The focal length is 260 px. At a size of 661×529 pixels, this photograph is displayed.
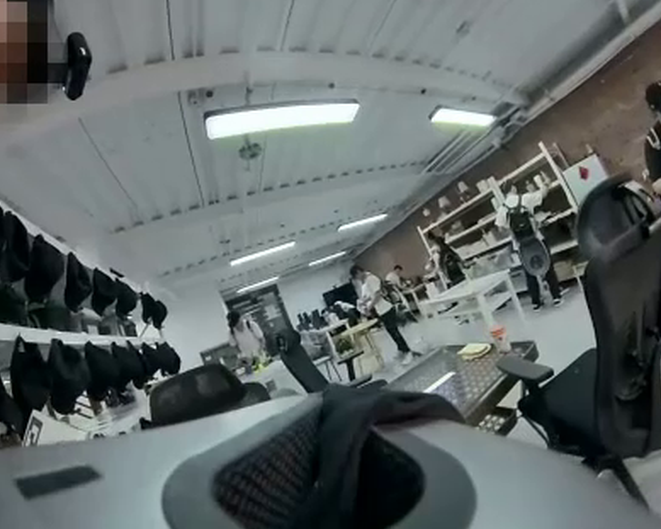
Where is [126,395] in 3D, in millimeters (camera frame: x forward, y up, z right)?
(1606, -1063, -1657)

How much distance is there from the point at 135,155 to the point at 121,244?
5.264 feet

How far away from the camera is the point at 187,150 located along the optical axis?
6.706 feet

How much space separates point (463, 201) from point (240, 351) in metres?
4.378

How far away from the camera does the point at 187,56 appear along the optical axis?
123.8 cm

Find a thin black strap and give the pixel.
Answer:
[332, 465]

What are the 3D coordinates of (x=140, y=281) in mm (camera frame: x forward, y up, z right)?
(3729, -282, -3223)

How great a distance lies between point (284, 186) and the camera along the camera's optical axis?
341.0 cm

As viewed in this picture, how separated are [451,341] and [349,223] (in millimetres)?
2857

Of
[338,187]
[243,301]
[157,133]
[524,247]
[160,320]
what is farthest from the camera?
[243,301]

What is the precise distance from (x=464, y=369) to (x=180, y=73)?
228.8cm

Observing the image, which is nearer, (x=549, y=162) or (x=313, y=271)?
(x=549, y=162)

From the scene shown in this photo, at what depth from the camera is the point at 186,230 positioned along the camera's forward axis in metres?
3.299

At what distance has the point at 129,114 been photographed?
1.397 metres

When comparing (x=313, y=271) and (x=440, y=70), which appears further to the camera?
(x=313, y=271)

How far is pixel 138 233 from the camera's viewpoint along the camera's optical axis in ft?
8.900

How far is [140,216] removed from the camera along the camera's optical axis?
2.566m

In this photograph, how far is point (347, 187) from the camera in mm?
3848
